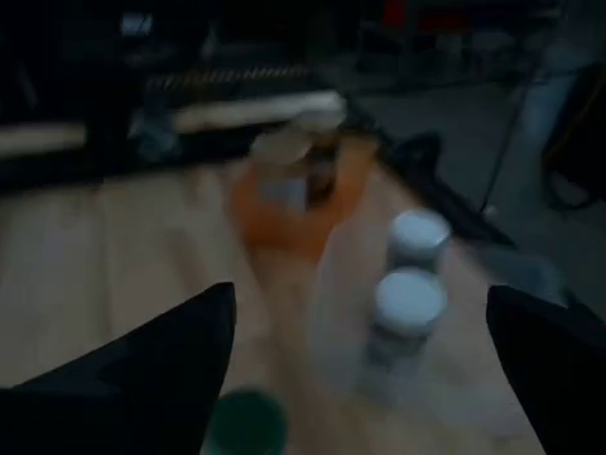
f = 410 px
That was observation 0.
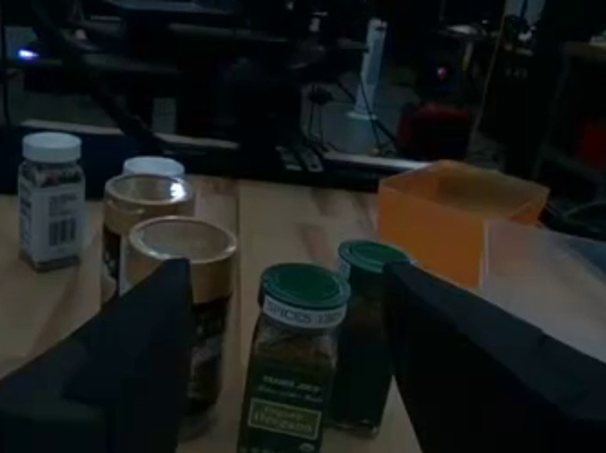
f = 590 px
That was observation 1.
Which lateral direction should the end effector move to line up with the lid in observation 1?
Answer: left
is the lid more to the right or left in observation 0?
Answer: right
